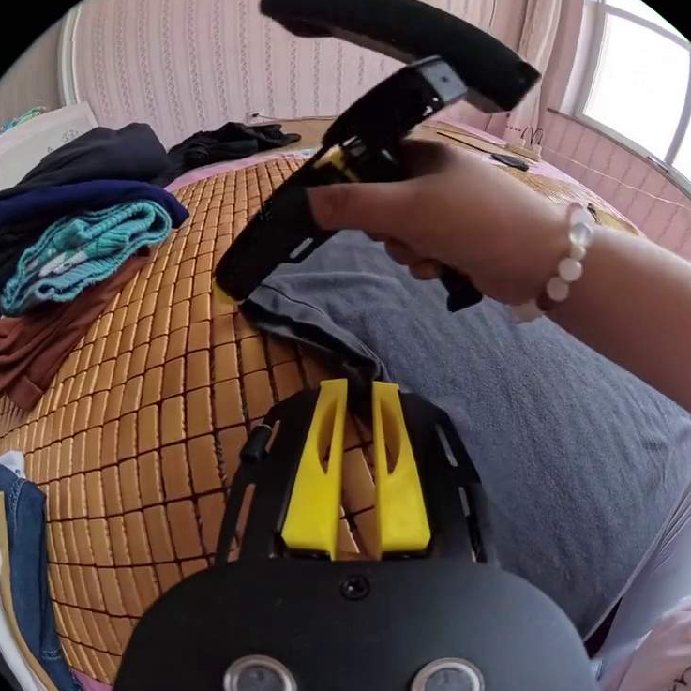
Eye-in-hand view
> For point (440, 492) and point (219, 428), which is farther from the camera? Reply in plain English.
That's point (219, 428).
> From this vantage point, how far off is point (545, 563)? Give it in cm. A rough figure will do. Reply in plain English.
Around 10 centimeters.
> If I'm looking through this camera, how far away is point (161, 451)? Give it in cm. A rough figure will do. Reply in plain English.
I'd estimate 15 centimeters.
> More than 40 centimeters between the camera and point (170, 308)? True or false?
False.
